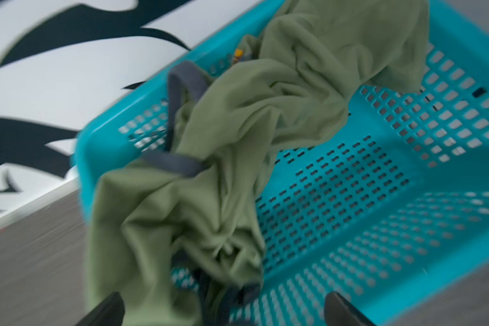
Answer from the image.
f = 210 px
Q: Which edge of the photo, right or left, is the teal basket at pixel 387,208 farther from?
A: left
Q: After the wrist spins the camera 180 degrees about its viewing axis, where does the cloth at pixel 341,39 appear, right or left?
A: left
Q: Suppose the left side of the image were blacked out. Would the part of the teal basket at pixel 387,208 be hidden?
A: no
